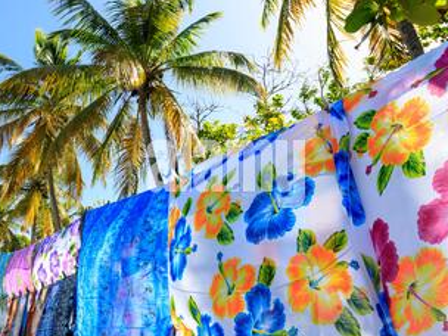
Which object has the greater depth, the blue tie-dye fabric at (x=123, y=299) or the purple patterned cloth at (x=56, y=257)?
Answer: the purple patterned cloth
Work out how far the blue tie-dye fabric at (x=123, y=299) is from the purple patterned cloth at (x=56, y=257). Give it in metres.
Answer: 1.30 m
